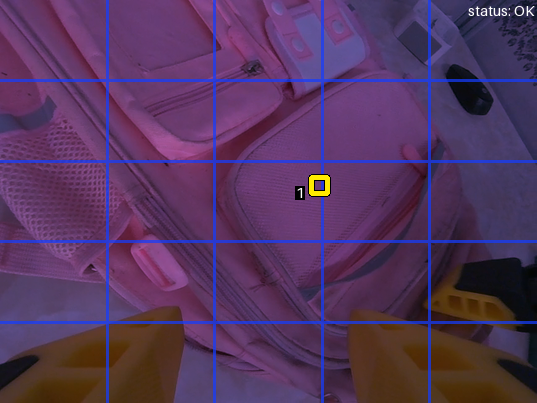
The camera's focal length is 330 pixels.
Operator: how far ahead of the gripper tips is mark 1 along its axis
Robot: 14.2 centimeters
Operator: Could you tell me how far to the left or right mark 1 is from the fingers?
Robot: right 3.7 centimeters
